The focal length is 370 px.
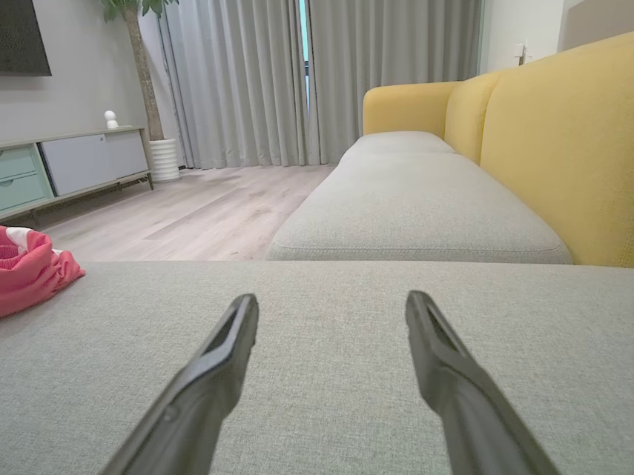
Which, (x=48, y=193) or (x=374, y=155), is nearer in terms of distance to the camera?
(x=374, y=155)

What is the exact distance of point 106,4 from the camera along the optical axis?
3.051 meters

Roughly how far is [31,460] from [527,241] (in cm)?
68.6

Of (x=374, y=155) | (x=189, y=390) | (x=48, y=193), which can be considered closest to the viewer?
(x=189, y=390)

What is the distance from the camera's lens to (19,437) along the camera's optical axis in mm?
233

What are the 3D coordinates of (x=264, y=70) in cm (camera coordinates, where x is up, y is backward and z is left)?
(162.9, -374.9, 51.3)

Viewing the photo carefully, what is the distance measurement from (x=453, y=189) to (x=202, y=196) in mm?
2251

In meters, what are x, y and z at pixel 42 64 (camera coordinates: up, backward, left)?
(1.136, -2.489, 1.798)

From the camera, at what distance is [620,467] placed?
7.11 inches

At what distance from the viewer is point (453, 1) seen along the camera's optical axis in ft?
10.698

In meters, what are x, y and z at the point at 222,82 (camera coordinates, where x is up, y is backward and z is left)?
(1.562, -3.883, 0.953)

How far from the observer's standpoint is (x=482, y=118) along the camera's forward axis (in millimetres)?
1563

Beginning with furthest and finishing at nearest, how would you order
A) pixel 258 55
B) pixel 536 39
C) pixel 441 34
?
pixel 258 55
pixel 441 34
pixel 536 39

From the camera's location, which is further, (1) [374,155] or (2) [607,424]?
(1) [374,155]

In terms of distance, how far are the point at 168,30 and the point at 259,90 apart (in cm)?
107.8

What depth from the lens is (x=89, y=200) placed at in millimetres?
2924

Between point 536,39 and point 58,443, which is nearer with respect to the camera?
point 58,443

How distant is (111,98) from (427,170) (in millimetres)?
3047

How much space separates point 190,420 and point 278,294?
1.057ft

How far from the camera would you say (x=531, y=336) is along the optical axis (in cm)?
29.3

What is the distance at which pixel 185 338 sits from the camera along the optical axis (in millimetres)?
321

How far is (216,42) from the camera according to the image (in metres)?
3.772

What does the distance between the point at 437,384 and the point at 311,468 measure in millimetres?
157
